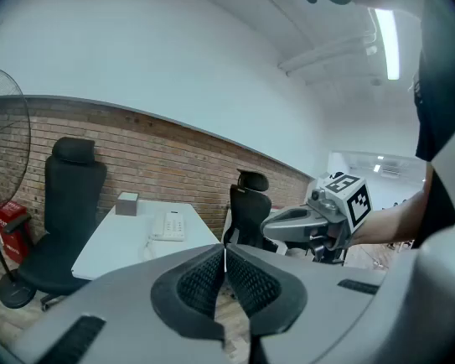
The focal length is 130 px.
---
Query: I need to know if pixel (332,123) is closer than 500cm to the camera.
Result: yep
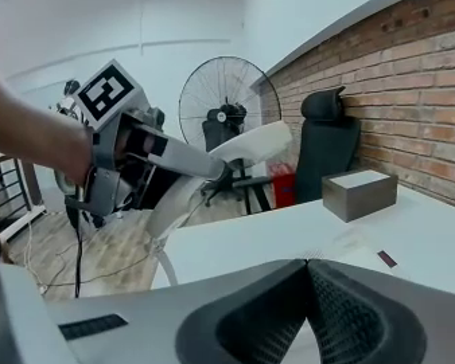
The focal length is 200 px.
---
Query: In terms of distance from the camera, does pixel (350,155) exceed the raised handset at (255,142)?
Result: yep
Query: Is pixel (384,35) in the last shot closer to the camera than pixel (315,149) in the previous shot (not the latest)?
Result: yep
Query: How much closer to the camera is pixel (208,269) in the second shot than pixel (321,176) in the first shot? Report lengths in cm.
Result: 201.5cm
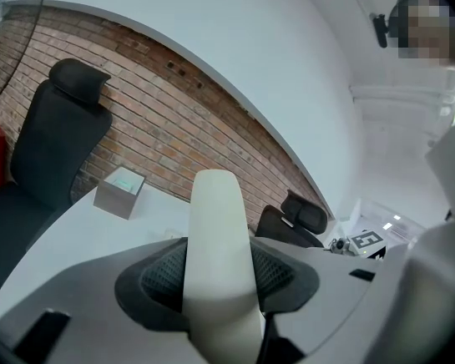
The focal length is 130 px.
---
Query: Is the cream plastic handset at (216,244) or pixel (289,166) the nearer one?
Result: the cream plastic handset at (216,244)
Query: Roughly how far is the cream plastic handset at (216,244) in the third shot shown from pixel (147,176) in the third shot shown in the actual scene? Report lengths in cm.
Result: around 70.8cm
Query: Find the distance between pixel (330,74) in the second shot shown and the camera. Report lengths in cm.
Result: around 95.4cm
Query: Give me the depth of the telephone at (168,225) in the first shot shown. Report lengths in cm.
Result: around 58.9cm
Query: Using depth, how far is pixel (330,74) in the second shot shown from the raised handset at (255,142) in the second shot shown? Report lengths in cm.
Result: around 105.7cm
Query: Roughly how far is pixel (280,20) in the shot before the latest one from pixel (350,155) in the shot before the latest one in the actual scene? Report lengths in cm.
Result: around 121.8cm
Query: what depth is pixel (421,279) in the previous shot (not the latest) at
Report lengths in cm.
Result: around 23.1cm
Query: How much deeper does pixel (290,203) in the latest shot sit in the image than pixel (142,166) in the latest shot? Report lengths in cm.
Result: around 15.9cm
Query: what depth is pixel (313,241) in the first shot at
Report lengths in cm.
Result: around 17.6cm
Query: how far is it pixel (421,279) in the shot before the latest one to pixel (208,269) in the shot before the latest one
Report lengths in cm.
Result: around 42.3cm
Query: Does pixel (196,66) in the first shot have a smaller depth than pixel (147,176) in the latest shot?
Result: nope
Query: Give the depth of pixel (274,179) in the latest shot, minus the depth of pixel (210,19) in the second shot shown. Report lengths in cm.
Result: -153.0cm
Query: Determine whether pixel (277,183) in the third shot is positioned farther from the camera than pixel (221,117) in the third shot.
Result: yep
